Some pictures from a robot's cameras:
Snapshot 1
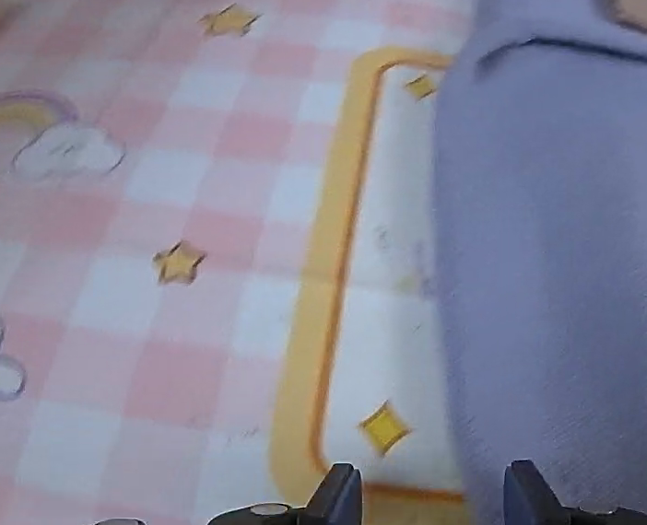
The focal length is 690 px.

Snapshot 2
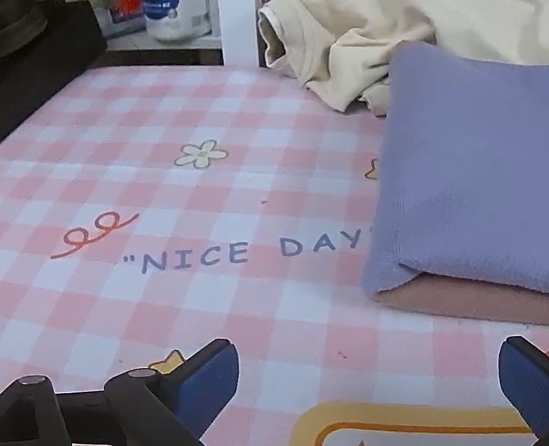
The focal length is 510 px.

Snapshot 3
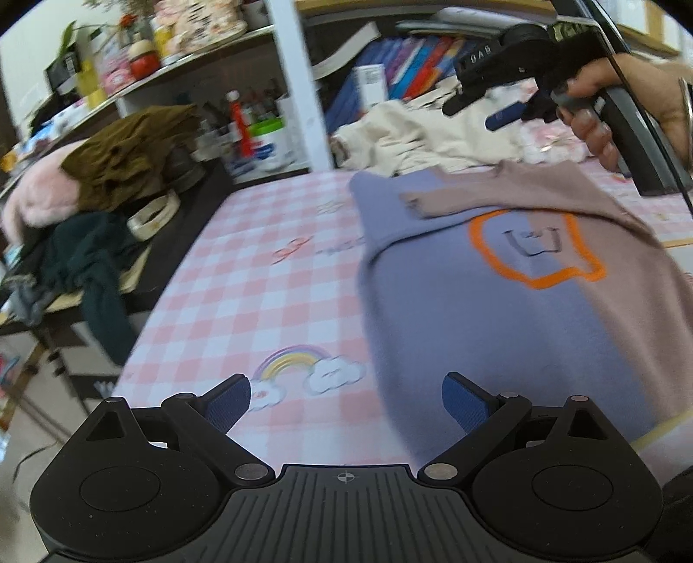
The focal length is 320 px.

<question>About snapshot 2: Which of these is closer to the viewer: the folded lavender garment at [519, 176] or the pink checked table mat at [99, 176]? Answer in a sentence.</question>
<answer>Of the folded lavender garment at [519, 176] and the pink checked table mat at [99, 176], nearest the camera position is the folded lavender garment.</answer>
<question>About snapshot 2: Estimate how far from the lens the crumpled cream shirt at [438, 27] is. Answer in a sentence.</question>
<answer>From the look of it, the crumpled cream shirt at [438, 27] is 0.380 meters from the camera.</answer>
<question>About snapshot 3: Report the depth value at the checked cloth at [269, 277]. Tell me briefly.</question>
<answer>The depth of the checked cloth at [269, 277] is 0.353 meters.</answer>
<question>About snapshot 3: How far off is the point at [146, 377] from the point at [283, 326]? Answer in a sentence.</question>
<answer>A straight line from the point at [283, 326] to the point at [146, 377] would be 0.154 meters long.</answer>
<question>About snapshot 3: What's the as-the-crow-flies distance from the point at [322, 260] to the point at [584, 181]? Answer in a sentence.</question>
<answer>The vector from the point at [322, 260] to the point at [584, 181] has a length of 0.401 meters.</answer>
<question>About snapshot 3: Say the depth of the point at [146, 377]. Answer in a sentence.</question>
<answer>The photo places the point at [146, 377] at a depth of 0.272 meters.</answer>
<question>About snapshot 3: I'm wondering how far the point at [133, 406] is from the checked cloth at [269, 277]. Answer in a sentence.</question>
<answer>The checked cloth at [269, 277] and the point at [133, 406] are 0.202 meters apart.</answer>
